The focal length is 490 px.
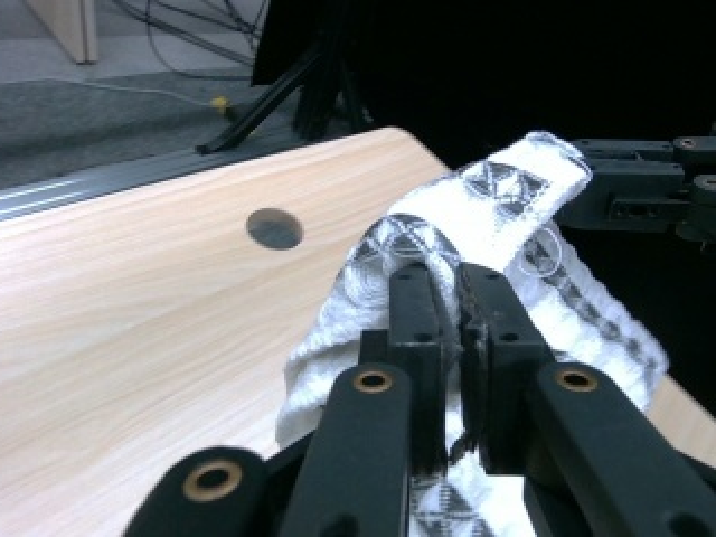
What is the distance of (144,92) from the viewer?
1482 mm

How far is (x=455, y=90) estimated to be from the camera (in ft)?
3.767

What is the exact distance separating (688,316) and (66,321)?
104.1 cm

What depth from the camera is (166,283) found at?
368mm

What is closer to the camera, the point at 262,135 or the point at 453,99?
the point at 453,99

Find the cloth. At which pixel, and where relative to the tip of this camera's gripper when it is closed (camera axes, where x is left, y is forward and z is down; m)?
(511, 191), offset (-0.022, 0.020, -0.029)

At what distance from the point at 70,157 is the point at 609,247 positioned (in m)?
1.274

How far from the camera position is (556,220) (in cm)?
16.5

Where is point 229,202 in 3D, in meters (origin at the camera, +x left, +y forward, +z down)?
(0.112, 0.439, -0.058)

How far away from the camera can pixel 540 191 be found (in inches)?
5.40

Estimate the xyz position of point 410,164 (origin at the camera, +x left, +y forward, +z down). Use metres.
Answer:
(-0.062, 0.566, -0.122)

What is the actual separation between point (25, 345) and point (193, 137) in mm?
1228

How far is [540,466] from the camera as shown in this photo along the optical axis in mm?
67

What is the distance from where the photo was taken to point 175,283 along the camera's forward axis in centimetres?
37.0

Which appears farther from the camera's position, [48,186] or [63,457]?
[48,186]

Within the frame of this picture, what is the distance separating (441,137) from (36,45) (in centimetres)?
118.7

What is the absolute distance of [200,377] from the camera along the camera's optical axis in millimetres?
331

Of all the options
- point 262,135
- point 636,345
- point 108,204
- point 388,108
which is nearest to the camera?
point 636,345
